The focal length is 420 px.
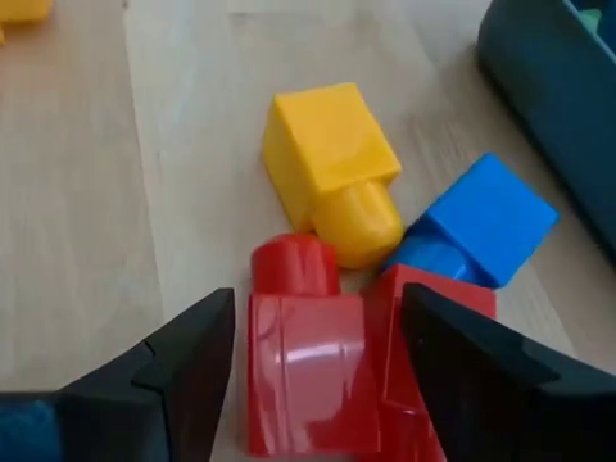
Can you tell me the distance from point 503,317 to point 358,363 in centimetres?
7.8

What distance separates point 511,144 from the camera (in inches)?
7.67

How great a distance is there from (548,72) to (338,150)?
10.6 cm

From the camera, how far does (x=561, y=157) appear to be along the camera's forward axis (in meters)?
0.181

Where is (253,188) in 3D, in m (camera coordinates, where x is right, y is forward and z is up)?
(-0.020, 0.152, 0.016)

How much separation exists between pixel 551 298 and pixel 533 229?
4.5cm

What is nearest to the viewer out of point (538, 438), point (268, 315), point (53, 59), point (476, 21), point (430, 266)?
point (538, 438)

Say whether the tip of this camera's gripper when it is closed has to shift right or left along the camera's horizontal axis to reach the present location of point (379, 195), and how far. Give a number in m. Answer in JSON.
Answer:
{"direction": "right", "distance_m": 0.019}

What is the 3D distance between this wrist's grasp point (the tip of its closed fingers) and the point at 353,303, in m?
0.010

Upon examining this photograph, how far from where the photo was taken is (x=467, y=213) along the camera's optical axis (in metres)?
0.130

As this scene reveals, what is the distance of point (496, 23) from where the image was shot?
191mm

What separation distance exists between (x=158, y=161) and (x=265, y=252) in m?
0.059

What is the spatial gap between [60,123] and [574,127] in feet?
0.640

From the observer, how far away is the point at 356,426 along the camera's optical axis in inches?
3.87

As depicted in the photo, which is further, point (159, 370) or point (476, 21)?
point (476, 21)

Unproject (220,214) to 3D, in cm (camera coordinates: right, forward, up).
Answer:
(-3.1, 14.4, 0.6)

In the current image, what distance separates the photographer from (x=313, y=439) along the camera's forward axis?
0.094 m

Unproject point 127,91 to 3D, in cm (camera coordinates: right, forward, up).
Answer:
(-7.0, 15.6, 5.4)

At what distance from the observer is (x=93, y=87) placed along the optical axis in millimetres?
152

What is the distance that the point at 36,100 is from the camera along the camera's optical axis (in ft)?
0.473

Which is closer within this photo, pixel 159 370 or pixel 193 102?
pixel 159 370

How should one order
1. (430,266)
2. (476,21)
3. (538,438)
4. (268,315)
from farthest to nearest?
(476,21) > (430,266) > (268,315) > (538,438)

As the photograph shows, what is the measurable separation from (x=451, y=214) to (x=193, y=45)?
0.414 ft

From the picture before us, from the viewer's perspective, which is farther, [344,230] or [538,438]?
[344,230]

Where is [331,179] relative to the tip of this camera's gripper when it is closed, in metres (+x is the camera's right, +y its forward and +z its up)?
(0.004, 0.012, 0.035)

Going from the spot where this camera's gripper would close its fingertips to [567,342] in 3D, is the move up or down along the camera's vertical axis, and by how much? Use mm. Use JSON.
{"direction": "down", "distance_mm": 21}

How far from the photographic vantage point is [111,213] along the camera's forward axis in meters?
0.134
